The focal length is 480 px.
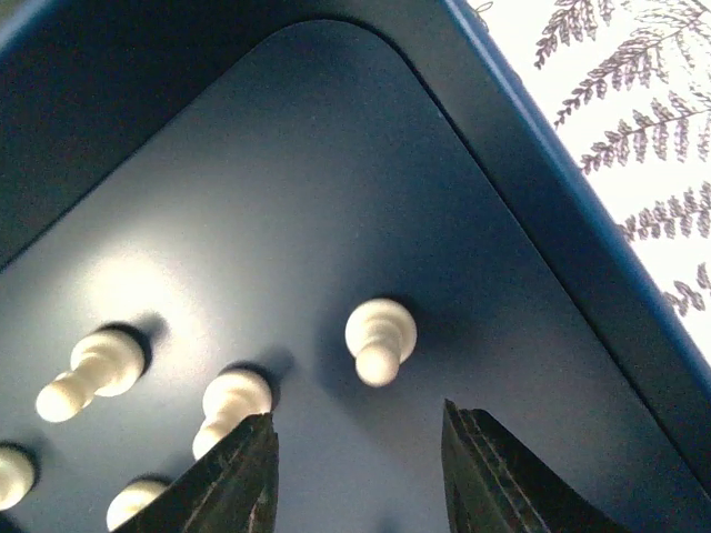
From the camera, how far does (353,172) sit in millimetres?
104

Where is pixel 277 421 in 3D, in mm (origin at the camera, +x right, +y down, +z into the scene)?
(-19, 38, 118)

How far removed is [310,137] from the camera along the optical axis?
0.103 metres

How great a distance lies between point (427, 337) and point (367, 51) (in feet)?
0.209

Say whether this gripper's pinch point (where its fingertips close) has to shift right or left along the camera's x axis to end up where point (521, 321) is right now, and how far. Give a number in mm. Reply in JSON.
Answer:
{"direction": "right", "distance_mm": 35}

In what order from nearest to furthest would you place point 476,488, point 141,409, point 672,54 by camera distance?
point 476,488 < point 672,54 < point 141,409

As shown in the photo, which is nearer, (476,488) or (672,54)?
(476,488)

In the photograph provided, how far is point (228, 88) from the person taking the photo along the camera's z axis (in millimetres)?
101

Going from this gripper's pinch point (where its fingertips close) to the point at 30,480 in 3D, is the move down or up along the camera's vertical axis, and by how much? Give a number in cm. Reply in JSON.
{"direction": "down", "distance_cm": 2.0}

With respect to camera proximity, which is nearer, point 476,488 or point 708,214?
point 476,488

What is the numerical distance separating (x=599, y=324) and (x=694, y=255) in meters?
0.028

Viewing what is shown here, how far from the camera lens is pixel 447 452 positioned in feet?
0.299

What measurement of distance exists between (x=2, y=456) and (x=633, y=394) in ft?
0.514

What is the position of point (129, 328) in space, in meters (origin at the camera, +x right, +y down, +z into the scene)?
(-0.054, 0.015, 0.114)

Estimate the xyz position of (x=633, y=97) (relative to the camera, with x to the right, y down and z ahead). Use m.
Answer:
(0.059, -0.036, 0.100)

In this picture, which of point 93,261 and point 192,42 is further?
point 93,261

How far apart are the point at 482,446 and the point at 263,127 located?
76 millimetres

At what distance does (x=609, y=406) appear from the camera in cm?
11.4

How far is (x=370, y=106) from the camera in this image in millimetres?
101

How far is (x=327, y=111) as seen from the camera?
0.101 m

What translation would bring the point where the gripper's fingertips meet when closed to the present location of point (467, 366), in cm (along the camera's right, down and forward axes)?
(2.3, -1.1, 1.8)

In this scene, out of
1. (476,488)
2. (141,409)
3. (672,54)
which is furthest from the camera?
(141,409)

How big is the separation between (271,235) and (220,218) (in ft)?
0.040

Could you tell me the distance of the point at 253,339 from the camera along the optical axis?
0.372ft

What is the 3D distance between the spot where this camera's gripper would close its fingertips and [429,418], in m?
0.026

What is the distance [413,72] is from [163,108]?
0.169 feet

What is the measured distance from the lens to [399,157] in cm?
10.3
